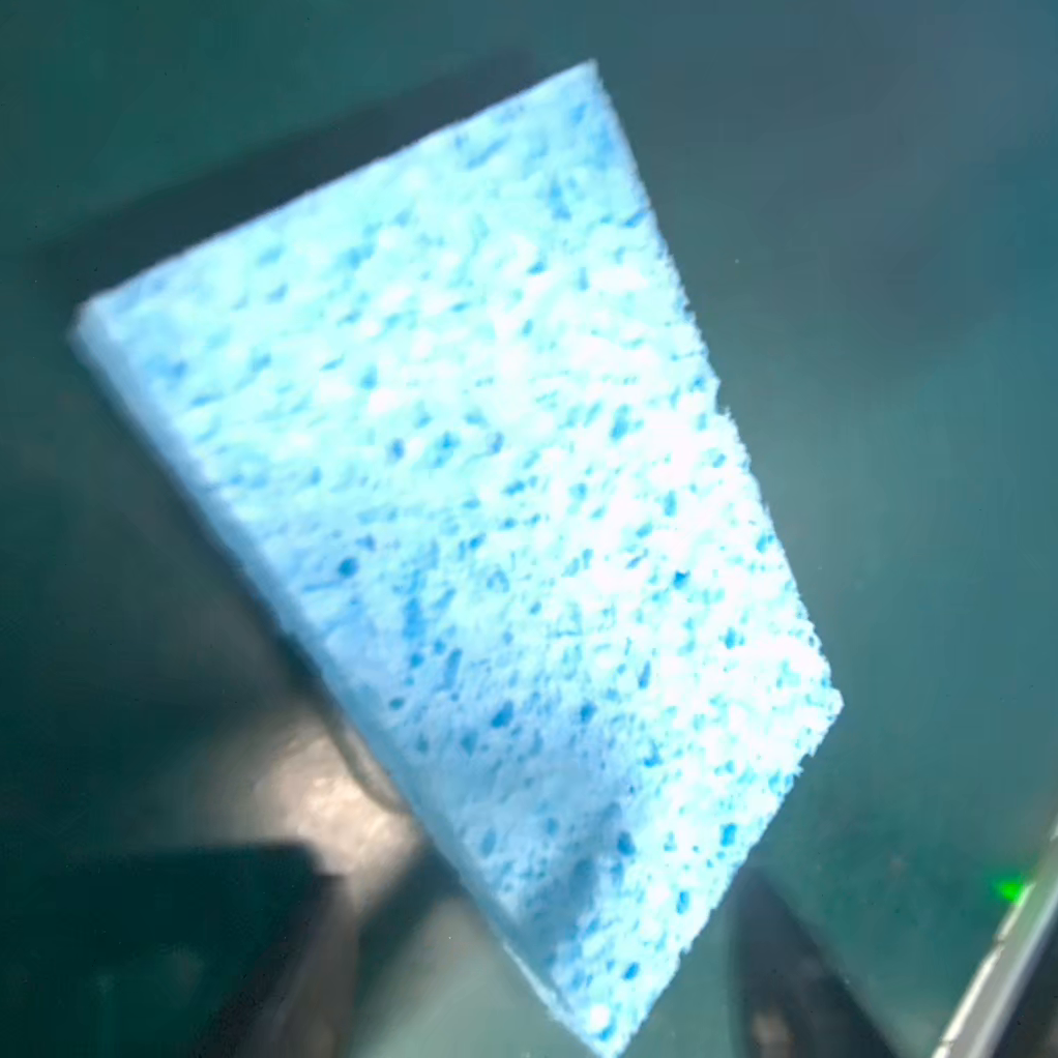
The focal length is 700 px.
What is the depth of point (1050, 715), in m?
0.245
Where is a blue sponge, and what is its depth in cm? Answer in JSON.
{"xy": [411, 374], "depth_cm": 8.4}
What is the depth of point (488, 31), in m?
0.109
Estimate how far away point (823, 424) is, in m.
0.163
